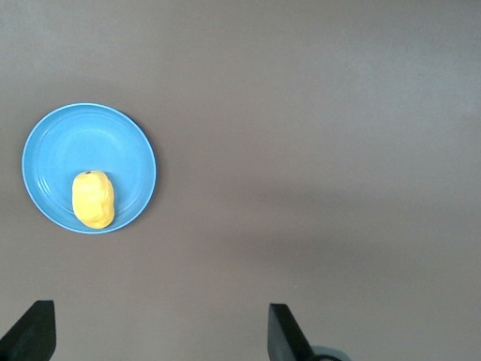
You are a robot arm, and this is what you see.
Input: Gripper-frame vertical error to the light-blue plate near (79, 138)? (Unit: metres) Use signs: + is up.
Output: 0.074
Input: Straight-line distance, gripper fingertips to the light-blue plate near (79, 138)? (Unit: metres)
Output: 0.429
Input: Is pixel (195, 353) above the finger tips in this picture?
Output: no
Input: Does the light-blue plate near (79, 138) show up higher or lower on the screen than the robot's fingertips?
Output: higher
